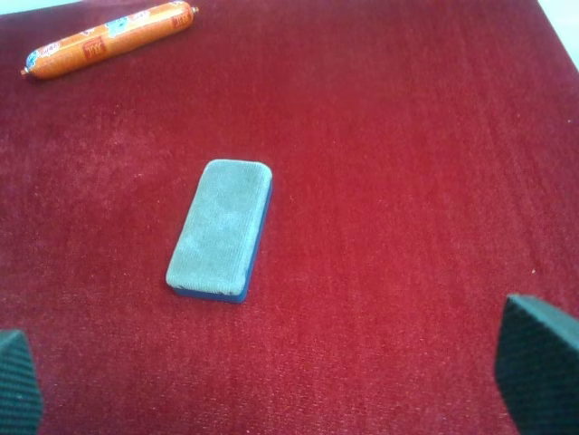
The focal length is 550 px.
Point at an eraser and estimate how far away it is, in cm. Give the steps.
Pixel: (219, 229)
Edges: (186, 219), (260, 238)
Apparent size = sqrt((260 - 186)**2 + (238 - 219)**2) = 76 px
Actual size ~ 5.6 cm
Depth = focal length * actual size / apparent size = 550 * 5.6 / 76 = 40.5 cm
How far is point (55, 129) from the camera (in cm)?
50.2
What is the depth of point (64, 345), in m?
0.386
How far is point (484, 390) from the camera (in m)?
0.350
